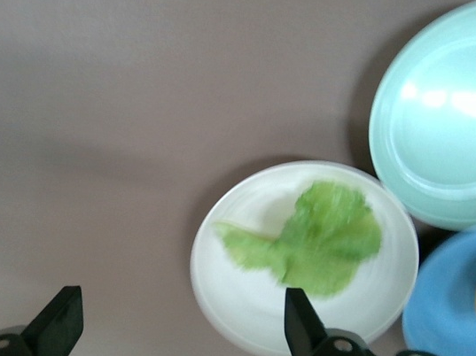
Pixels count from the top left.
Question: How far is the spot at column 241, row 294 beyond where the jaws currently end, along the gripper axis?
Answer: That'd be 21.3 centimeters.

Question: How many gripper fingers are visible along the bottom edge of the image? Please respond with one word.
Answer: Two

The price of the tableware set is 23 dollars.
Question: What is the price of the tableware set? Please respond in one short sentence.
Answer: The tableware set is priced at 23 dollars.

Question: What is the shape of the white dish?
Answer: The white dish is round.

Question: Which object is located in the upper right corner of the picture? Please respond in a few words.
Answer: A pale blue-green plate

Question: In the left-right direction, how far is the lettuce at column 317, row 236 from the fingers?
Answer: Probably 12.6 centimeters right.

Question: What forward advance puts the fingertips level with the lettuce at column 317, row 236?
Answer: Something like 18.7 centimeters.

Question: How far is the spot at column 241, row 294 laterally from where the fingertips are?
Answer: Probably 5.1 centimeters right.

